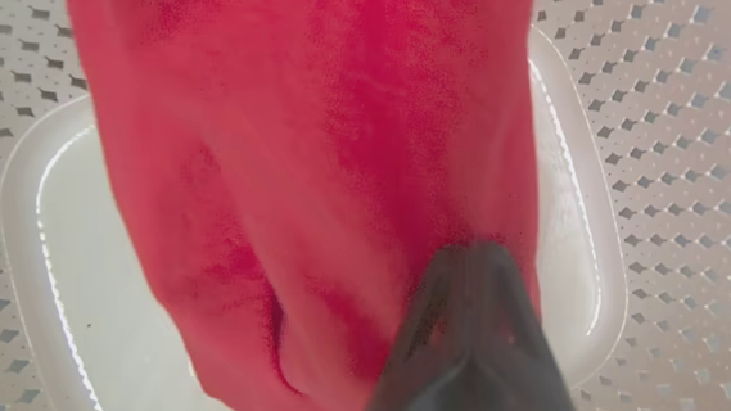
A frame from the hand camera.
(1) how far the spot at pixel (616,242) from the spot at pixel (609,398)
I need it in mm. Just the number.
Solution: 74
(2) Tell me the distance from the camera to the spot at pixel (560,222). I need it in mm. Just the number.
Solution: 294
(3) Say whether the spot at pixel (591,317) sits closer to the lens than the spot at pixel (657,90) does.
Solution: No
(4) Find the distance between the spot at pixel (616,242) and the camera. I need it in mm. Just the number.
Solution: 292
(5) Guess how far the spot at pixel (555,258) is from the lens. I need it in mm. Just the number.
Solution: 294
